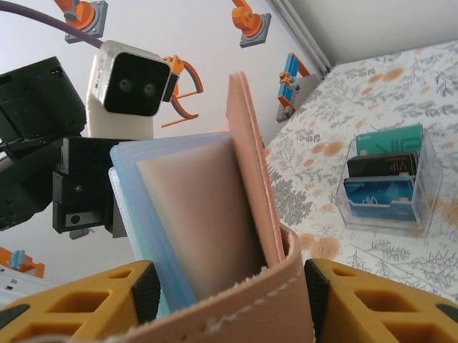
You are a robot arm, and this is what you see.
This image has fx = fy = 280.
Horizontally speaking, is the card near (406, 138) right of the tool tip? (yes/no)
yes
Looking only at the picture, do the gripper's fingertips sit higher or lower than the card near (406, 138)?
lower
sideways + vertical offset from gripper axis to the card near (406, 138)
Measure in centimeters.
22.4 centimeters right, then 4.9 centimeters down
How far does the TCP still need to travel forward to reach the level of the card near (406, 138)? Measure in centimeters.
26.9 centimeters
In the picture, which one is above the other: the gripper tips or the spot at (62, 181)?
the spot at (62, 181)
